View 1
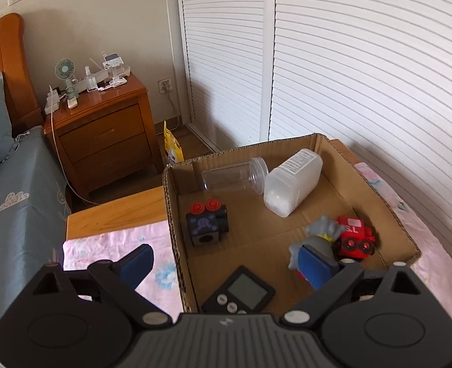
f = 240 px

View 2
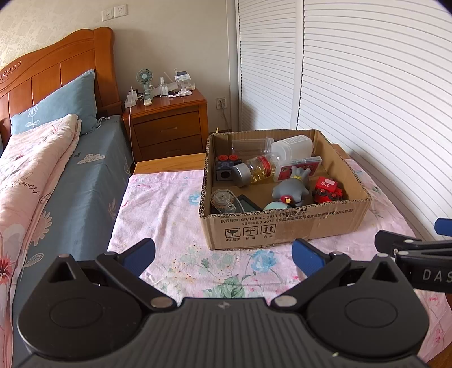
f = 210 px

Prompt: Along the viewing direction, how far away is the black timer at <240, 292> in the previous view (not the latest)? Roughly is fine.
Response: ~10in

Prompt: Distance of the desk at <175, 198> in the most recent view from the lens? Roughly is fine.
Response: ~16in

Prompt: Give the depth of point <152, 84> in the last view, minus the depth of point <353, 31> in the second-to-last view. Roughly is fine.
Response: 34in

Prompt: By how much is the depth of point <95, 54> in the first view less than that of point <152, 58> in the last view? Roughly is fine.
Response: 6in

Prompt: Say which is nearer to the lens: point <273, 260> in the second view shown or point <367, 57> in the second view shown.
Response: point <273, 260> in the second view shown

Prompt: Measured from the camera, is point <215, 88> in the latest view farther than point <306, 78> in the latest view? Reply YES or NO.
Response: YES

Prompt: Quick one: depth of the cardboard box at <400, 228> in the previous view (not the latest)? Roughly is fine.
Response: ~9in

